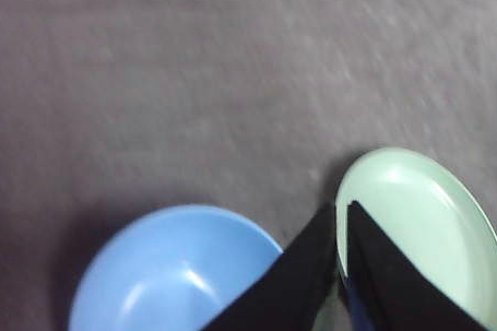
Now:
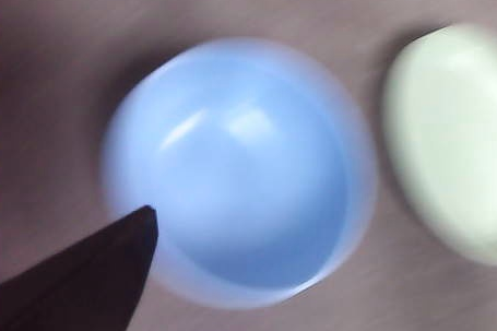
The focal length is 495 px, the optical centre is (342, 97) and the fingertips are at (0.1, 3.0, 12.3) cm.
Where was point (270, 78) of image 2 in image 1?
[216, 231]
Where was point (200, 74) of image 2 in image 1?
[150, 240]
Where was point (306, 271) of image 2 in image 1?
out of view
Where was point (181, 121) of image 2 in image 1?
[136, 285]
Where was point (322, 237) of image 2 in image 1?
out of view
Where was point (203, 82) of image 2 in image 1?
[154, 246]
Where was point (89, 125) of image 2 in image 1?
[51, 304]
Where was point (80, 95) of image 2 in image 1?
[40, 278]
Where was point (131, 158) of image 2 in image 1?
[93, 327]
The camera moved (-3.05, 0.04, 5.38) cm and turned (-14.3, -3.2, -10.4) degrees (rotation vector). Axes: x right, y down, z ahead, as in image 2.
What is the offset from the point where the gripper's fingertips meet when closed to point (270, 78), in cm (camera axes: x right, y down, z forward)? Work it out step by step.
Match in image 1: (216, 231)
Lens distortion: small
With the camera's turn undone = (216, 231) rotated by (14.3, 3.2, 10.4) degrees = (238, 83)
Disparity in x = 238 − 270 = -32 px
Pixels from centre = 238 − 342 = -104 px
Depth = (focal length × move right − pixels from centre × move ahead) / disparity = (495 × (-3.05) − (-104) × 5.38) / (-32) = (-1509.75 − (-559.52)) / (-32) = -950.23 / (-32) = 29.7 cm
Right of the camera = (x − centre x) × depth / focal length = (270 − 342) × 29.7 / 495 = -4.3 cm
Down from the camera = (y − centre y) × depth / focal length = (78 − 97) × 29.7 / 495 = -1.1 cm
Offset = (right, down, depth) − fingertips = (-4.3, -1.1, 29.7) − (0.1, 3.0, 12.3) = (-4.4, -4.1, 17.4) cm
Is that point where the fingertips would close? no
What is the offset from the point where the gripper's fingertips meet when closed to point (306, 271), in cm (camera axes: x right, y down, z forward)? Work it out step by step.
Match in image 1: out of view, so can't triangulate
Depth by eye ≈ 28.0 cm
Right of the camera = (x − centre x) × depth / focal length = (306 − 342) × 28.0 / 495 = -2.0 cm
Down from the camera = (y − centre y) × depth / focal length = (271 − 97) × 28.0 / 495 = 9.8 cm
Offset = (right, down, depth) − fingertips = (-2.0, 9.8, 28.0) − (0.1, 3.0, 12.3) = (-2.1, 6.8, 15.7) cm
Is that point where the fingertips would close? no
